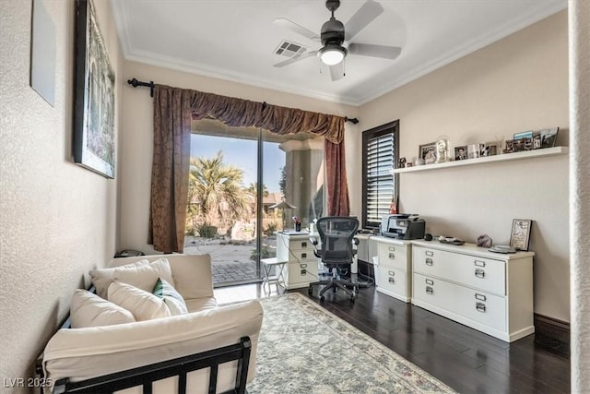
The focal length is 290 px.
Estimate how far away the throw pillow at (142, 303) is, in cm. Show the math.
Edge pixels: (107, 291), (170, 316)
True size ≈ 32.4 cm
Apparent size = √((170 - 107)² + (316 - 291)²) = 68 px
Depth = focal length · true size / apparent size = 290 · 32.4 / 68 = 138.2 cm
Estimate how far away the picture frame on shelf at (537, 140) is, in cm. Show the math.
Edge pixels: (536, 131), (537, 149)
True size ≈ 16.0 cm
Apparent size = √((537 - 536)² + (149 - 131)²) = 18 px
Depth = focal length · true size / apparent size = 290 · 16.0 / 18 = 257.8 cm
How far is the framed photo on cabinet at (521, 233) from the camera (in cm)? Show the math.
Edge pixels: (522, 219), (518, 250)
True size ≈ 30.4 cm
Apparent size = √((522 - 518)² + (250 - 219)²) = 31 px
Depth = focal length · true size / apparent size = 290 · 30.4 / 31 = 284.4 cm
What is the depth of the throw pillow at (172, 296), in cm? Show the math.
Edge pixels: (157, 279), (187, 313)
True size ≈ 26.7 cm
Apparent size = √((187 - 157)² + (313 - 279)²) = 45 px
Depth = focal length · true size / apparent size = 290 · 26.7 / 45 = 172.1 cm
